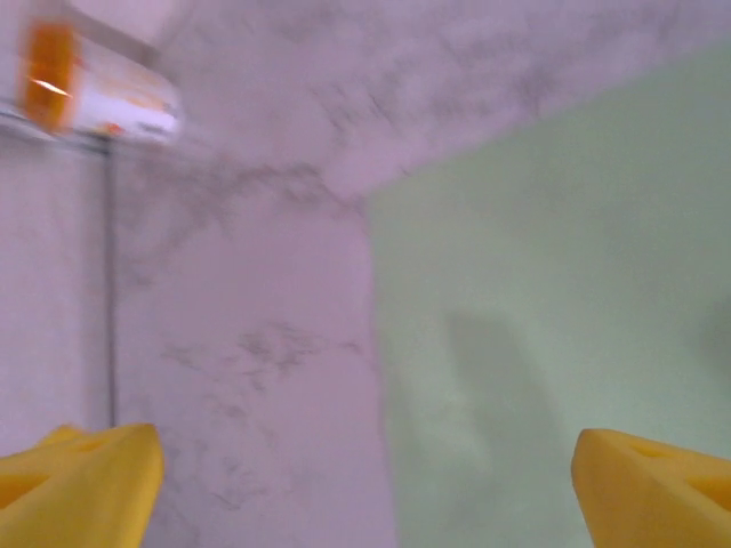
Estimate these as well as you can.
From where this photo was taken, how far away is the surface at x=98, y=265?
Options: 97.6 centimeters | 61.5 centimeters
61.5 centimeters

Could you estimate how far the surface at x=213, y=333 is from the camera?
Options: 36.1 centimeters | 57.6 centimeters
36.1 centimeters

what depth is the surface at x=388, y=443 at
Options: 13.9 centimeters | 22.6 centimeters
22.6 centimeters

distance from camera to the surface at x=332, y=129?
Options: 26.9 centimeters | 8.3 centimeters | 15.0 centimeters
26.9 centimeters

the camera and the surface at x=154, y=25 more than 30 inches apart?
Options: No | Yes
No

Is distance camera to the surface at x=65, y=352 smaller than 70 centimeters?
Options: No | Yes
Yes

